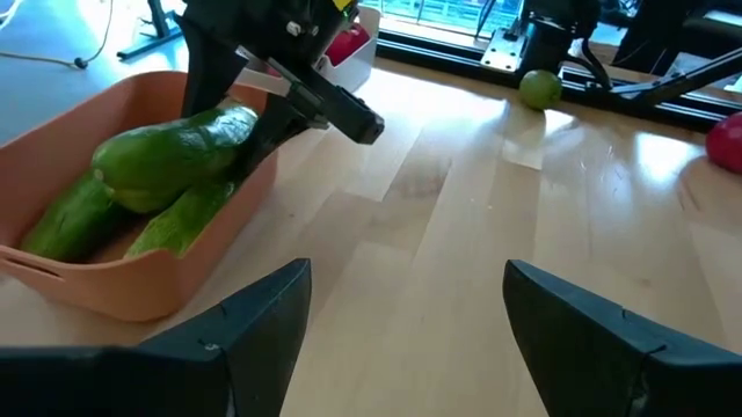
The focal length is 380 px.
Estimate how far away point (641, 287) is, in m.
0.30
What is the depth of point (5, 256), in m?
0.19
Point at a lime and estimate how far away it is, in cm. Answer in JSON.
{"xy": [539, 88], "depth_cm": 48.5}
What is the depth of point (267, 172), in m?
0.32
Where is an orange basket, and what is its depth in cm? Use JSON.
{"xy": [137, 289], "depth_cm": 21.4}
